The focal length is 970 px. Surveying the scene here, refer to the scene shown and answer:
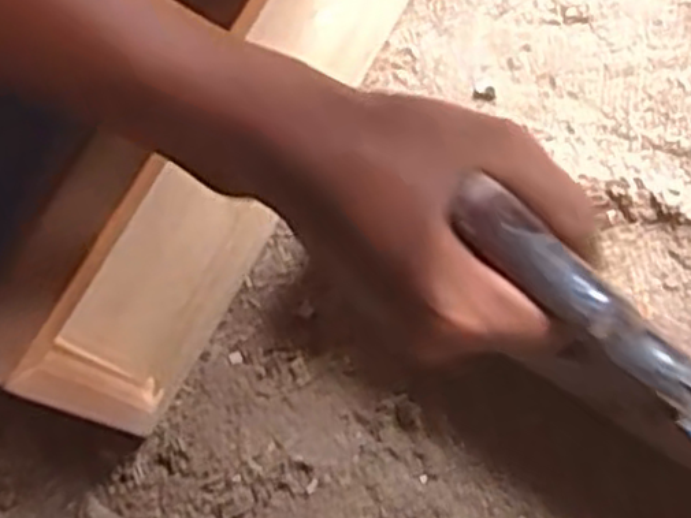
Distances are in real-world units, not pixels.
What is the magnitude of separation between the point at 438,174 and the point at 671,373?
3.87 inches

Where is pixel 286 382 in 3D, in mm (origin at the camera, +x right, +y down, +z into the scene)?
(-30, 65, 521)

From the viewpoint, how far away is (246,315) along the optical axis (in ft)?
1.76

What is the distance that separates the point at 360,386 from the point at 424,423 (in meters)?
0.04

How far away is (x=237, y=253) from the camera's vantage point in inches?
20.78

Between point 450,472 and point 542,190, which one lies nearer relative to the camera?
point 542,190

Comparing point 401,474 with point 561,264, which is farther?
point 401,474

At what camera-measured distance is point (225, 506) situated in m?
0.51

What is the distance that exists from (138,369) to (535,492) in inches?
8.24

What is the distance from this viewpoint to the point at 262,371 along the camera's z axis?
525 millimetres

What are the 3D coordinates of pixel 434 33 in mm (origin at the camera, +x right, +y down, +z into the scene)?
(53, -133, 576)

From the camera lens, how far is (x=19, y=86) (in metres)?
0.31

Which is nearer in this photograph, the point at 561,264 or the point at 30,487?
the point at 561,264

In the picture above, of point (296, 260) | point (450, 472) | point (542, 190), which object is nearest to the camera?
point (542, 190)

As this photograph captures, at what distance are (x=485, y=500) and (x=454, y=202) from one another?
23.7 centimetres

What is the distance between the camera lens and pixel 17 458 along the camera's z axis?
1.754 ft

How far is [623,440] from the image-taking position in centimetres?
48.5

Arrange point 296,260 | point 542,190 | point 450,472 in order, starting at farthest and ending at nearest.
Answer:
point 296,260 → point 450,472 → point 542,190

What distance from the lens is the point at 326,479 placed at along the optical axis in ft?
1.64

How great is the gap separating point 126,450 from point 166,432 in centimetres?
2.2

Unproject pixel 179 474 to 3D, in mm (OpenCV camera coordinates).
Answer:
(-84, 112, 516)

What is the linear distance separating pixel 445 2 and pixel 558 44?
7.3 cm

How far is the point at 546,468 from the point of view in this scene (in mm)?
479
